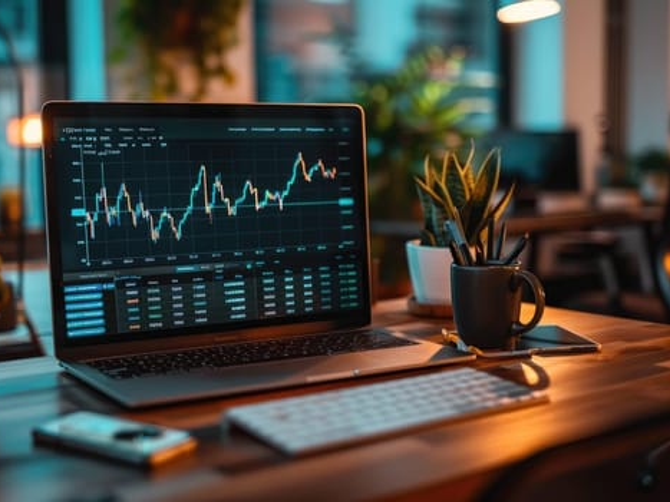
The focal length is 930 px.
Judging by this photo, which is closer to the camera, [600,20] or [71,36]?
[71,36]

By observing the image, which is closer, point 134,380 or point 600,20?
point 134,380

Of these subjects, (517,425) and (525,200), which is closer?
(517,425)

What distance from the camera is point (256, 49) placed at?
15.3 ft

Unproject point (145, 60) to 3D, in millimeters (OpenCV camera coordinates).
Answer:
(-818, -821, 3967)

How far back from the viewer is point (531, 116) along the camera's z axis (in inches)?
235

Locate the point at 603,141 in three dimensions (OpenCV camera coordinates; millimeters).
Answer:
(1746, -715, 6122)

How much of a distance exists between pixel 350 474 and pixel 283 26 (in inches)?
171

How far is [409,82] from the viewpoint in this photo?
4.60 m

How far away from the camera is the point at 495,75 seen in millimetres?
5951

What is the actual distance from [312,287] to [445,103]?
11.3 feet

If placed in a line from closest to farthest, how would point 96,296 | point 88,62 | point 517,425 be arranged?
point 517,425 → point 96,296 → point 88,62

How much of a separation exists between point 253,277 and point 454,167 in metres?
0.41

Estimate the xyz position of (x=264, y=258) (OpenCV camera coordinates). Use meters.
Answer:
(-0.10, 0.01, 1.26)

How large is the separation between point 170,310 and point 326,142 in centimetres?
33

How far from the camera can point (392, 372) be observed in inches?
42.6

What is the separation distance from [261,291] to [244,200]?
0.13m

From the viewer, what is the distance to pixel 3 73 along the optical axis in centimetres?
392

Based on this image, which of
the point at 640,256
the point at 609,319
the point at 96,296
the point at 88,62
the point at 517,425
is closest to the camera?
the point at 517,425

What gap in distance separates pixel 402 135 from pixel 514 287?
319 centimetres

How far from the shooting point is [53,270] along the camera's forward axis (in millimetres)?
1109

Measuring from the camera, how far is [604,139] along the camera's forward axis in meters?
6.21

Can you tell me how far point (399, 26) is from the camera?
5.40 m
